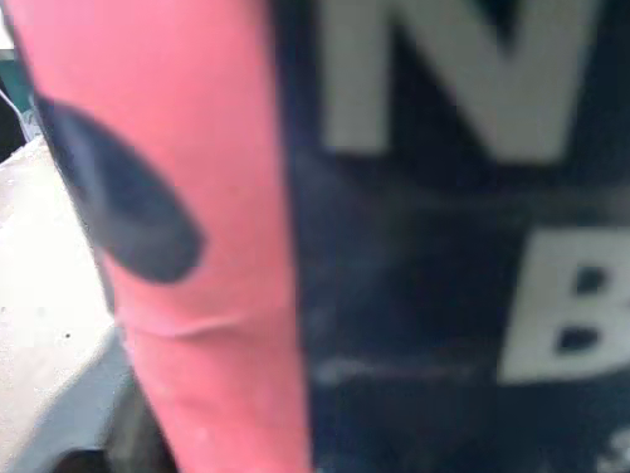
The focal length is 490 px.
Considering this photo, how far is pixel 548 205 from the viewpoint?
43 millimetres

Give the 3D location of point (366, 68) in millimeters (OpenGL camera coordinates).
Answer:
(4, 14, -41)

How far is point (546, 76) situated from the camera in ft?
0.130

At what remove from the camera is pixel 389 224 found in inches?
1.79

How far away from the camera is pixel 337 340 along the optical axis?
0.050m

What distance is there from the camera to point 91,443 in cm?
5.5

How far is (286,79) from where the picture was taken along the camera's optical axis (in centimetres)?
4.2

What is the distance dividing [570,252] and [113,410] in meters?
0.054

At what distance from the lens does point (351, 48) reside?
0.041 metres

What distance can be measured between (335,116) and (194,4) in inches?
0.57

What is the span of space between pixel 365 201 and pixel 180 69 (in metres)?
0.020

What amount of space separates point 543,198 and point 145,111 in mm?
36

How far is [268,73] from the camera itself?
0.042 meters

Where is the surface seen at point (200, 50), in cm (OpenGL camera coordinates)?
(-1.0, 1.6, -4.2)

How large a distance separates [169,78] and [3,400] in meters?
0.102

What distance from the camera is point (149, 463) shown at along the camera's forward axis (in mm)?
58

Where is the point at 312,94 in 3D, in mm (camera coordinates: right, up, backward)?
(0, 12, -42)

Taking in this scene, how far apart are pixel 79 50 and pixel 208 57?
0.011 m
